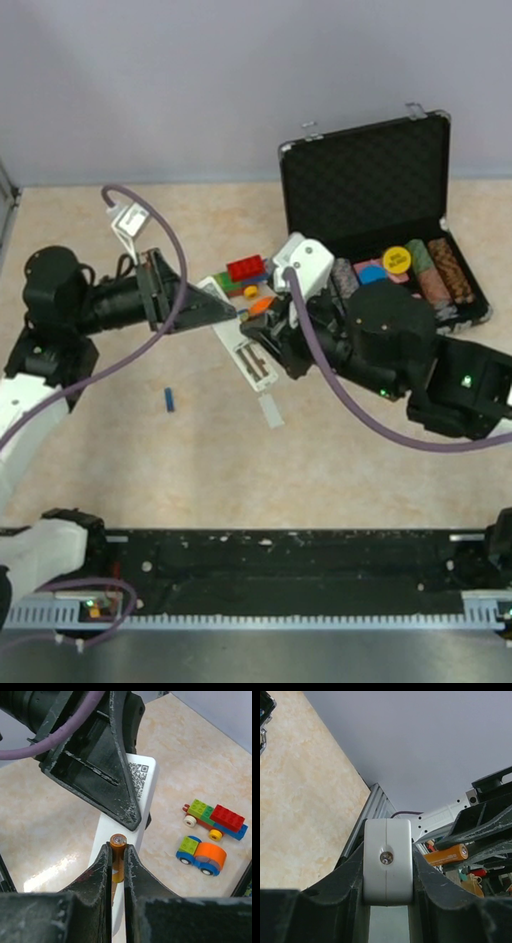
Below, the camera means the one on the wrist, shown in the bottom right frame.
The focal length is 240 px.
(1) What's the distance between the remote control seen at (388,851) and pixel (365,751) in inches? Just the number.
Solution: 31.4
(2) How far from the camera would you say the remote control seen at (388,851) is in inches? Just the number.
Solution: 3.7
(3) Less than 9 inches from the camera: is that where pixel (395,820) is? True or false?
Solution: true
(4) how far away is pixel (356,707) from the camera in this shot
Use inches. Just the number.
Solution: 30.2
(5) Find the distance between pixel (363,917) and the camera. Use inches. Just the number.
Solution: 3.9
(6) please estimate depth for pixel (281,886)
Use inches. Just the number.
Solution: 16.9
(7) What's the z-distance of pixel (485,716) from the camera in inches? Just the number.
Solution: 28.0
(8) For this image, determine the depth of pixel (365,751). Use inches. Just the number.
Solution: 33.5
